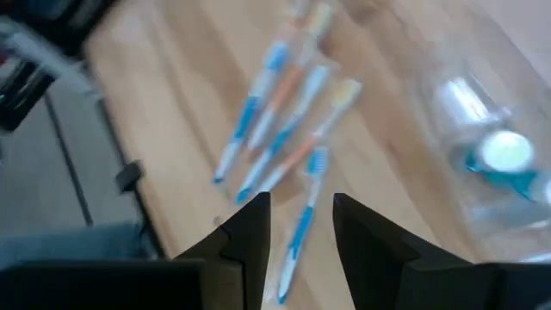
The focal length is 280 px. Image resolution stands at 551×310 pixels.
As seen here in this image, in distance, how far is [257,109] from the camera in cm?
32.0

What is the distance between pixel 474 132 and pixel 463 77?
1.92 inches

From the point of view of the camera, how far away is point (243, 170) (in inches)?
13.18

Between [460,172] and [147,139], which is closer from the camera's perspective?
[460,172]

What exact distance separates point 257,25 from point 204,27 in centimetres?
8.0

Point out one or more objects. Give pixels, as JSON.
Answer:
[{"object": "clear walls", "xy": [461, 105]}]

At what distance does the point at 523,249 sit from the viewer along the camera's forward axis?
0.224 meters

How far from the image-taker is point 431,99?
250 millimetres

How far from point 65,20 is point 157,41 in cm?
18.8

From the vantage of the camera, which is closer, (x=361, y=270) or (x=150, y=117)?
(x=361, y=270)

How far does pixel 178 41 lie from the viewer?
0.380 meters

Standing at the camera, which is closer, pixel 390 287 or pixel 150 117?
pixel 390 287

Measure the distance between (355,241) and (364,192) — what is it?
0.678ft

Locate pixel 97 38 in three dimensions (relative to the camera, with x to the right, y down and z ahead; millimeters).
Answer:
(-293, -193, 455)

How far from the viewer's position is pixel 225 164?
1.114 ft

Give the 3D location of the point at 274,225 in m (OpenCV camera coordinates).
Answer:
(-0.002, 0.079, 0.319)

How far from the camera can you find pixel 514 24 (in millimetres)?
225

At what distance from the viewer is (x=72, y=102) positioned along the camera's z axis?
1.813 meters
